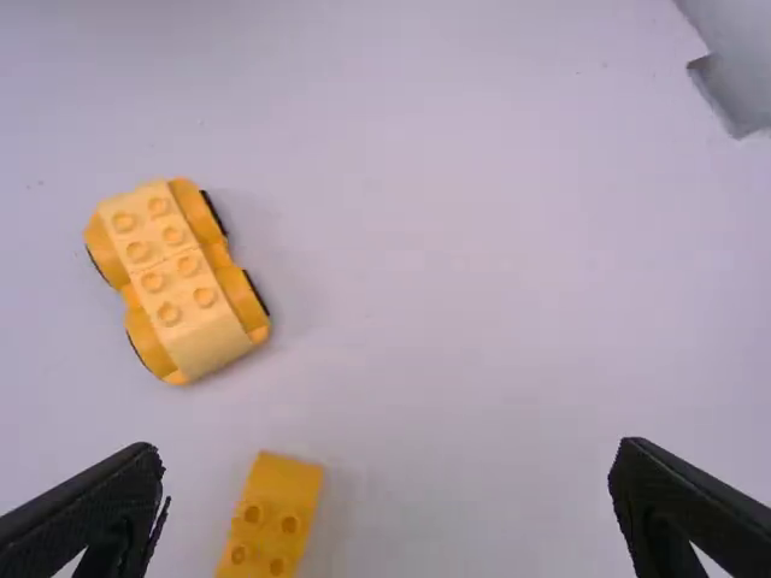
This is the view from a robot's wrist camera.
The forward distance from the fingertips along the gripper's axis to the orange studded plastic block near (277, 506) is 2.9 in.
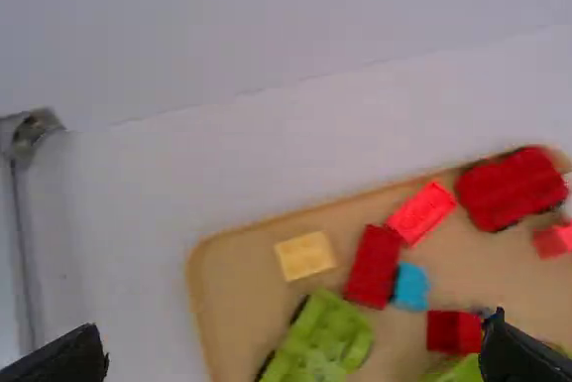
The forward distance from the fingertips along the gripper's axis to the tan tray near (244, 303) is 6.9 in.
